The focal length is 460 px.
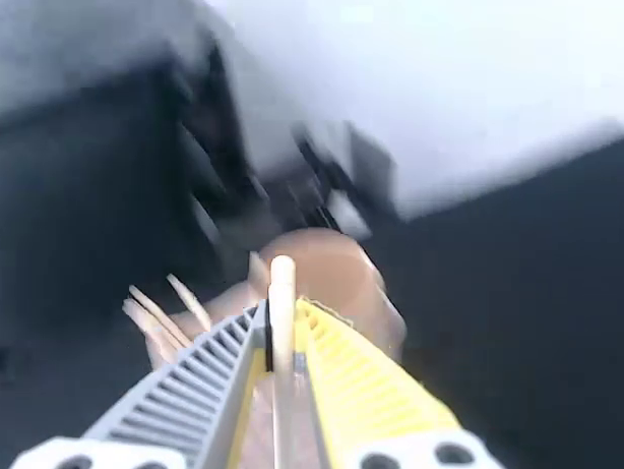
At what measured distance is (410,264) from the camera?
1.754 ft

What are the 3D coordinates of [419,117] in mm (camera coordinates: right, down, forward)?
(250, -273, 1087)

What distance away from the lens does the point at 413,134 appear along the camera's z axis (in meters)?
1.131

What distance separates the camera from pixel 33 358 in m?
0.490

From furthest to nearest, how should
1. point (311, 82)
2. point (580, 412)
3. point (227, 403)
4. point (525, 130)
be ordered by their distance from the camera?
1. point (311, 82)
2. point (525, 130)
3. point (580, 412)
4. point (227, 403)

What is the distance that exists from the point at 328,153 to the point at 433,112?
593 millimetres

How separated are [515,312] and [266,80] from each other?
4.480 ft

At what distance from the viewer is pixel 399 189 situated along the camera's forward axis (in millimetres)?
1274

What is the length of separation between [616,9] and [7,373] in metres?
0.896

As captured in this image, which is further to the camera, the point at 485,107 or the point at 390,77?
the point at 390,77

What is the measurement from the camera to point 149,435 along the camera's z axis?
7.8cm

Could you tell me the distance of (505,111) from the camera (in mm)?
870

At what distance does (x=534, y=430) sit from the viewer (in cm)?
38.5

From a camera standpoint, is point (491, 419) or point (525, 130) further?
point (525, 130)

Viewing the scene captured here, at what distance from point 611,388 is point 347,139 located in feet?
3.705

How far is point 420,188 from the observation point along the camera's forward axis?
118.9 cm

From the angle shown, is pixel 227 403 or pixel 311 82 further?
pixel 311 82

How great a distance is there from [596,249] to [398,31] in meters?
0.710

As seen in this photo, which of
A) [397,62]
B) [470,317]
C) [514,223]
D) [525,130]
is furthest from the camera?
[397,62]

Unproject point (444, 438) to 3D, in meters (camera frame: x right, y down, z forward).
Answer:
(0.021, 0.033, 0.076)

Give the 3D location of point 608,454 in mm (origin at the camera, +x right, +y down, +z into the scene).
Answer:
(229, 170, 364)

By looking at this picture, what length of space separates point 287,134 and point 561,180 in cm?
124.5

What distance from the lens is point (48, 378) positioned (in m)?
0.468
